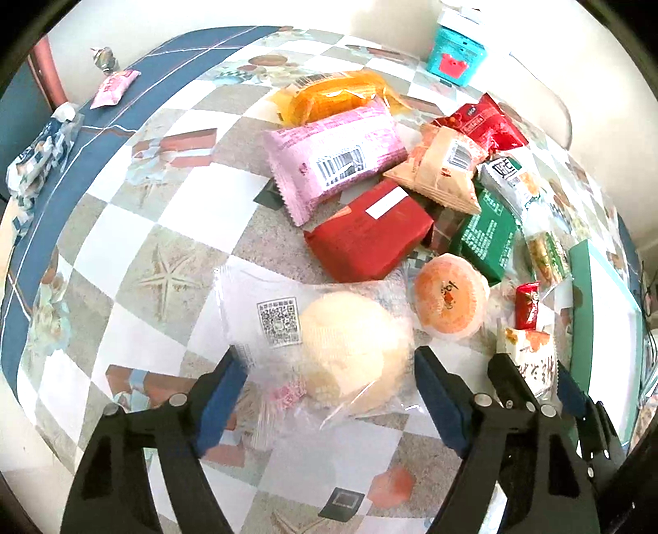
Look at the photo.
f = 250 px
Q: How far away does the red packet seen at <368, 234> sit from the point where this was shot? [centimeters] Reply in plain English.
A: The depth of the red packet seen at <368, 234> is 12.8cm.
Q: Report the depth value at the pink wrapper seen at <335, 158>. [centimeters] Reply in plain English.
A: Relative to the camera, the pink wrapper seen at <335, 158> sits at a depth of 13.4cm.
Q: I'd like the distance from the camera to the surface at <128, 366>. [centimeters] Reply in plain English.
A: In this image, the depth of the surface at <128, 366> is roughly 11.2cm.
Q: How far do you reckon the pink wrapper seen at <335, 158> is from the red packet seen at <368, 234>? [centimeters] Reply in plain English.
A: The vector from the pink wrapper seen at <335, 158> to the red packet seen at <368, 234> has a length of 5.0cm.
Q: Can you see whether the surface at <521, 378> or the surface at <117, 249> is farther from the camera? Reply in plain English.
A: From the camera's viewpoint, the farther of the surface at <521, 378> and the surface at <117, 249> is the surface at <117, 249>.
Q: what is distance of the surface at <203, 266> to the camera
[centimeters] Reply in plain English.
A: The distance from the camera to the surface at <203, 266> is 13.8cm.
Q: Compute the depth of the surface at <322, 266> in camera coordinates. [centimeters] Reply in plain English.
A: The camera's distance to the surface at <322, 266> comes out to 14.7cm.
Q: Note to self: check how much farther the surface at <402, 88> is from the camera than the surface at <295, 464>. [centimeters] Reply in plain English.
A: Seen from the camera, the surface at <402, 88> lies further off than the surface at <295, 464> by about 11.7cm.
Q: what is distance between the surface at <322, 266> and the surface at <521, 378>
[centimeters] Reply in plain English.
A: The distance from the surface at <322, 266> to the surface at <521, 378> is 13.6cm.
